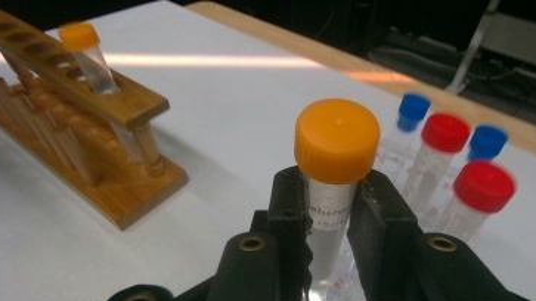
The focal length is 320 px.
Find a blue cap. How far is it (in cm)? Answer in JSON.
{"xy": [415, 104], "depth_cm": 18.4}
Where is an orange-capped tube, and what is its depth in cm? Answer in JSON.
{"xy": [337, 132], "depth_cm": 6.4}
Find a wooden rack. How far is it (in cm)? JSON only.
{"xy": [30, 114], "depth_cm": 24.7}
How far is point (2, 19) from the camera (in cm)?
29.3
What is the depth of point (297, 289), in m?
0.081
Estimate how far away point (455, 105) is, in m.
0.438
